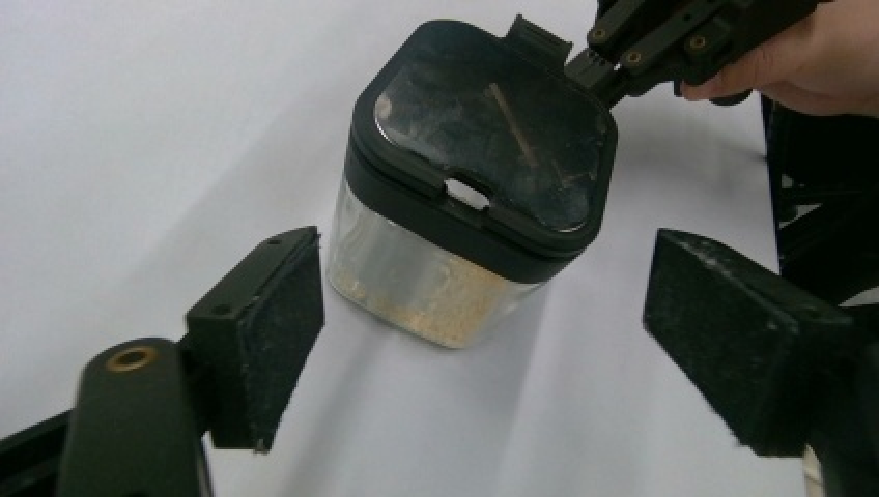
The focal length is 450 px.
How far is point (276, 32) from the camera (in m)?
0.25
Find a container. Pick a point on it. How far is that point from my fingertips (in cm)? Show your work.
Where the fingertips would meet: at (479, 256), depth ≈ 11.2 cm
Container: at (484, 137), depth ≈ 12.7 cm
Ahead = object depth − fingertip depth = 12.7 − 11.2 = 1.5 cm
Right of the fingertips ≈ 0.3 cm
Down from the fingertips ≈ -3.3 cm
Total distance = √(ahead² + right² + down²) = √(1.5² + 0.3² + (-3.3)²) = 3.6 cm
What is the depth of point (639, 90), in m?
0.19
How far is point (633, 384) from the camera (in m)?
0.20
